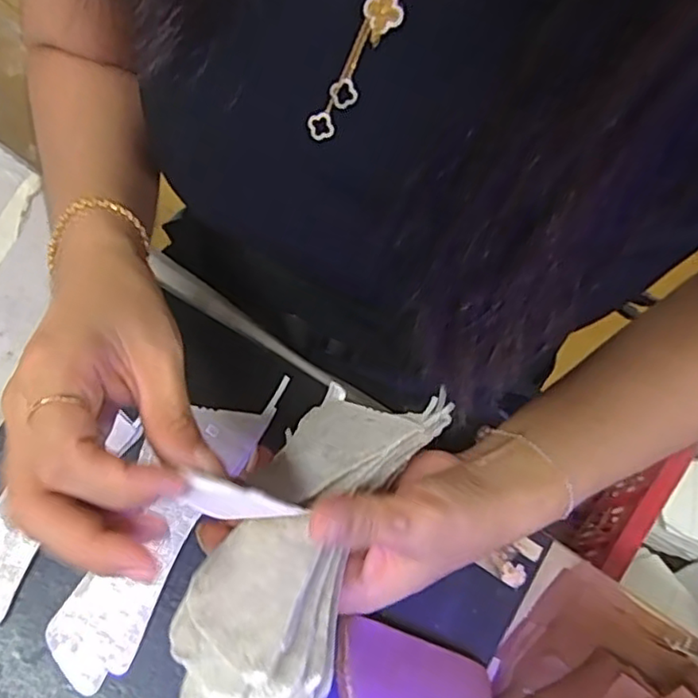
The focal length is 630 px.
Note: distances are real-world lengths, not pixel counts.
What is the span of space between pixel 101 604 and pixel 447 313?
9.30 inches

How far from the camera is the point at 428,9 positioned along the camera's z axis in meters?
0.207

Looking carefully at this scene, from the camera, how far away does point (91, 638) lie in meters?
0.310

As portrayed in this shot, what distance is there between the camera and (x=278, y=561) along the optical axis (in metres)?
0.229

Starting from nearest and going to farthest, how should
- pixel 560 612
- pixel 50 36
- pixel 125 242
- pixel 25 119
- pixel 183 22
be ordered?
pixel 183 22
pixel 125 242
pixel 50 36
pixel 560 612
pixel 25 119

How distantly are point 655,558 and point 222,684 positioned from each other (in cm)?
63.8

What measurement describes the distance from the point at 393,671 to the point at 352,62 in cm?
29.5

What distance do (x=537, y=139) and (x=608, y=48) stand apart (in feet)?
0.099

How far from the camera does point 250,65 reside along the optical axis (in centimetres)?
23.0

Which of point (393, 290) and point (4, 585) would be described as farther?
point (4, 585)

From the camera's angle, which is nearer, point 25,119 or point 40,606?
point 40,606

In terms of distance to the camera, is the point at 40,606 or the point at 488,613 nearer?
the point at 40,606

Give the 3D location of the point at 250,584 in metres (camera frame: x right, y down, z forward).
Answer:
(-0.037, 0.087, 0.222)

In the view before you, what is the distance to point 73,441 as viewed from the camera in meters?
0.180

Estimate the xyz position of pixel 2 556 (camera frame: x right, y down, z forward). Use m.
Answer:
(-0.190, 0.114, 0.315)

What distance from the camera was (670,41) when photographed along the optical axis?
0.171m

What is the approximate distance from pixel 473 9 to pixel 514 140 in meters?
0.040

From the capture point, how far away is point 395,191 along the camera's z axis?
24.0 centimetres

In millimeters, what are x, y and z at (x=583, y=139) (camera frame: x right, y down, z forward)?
(65, -59, 198)

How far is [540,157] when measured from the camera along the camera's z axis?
0.210m

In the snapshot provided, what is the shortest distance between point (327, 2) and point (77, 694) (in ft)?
1.092

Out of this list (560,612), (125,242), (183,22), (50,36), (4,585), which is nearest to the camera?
(183,22)

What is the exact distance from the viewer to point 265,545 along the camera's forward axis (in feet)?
0.774
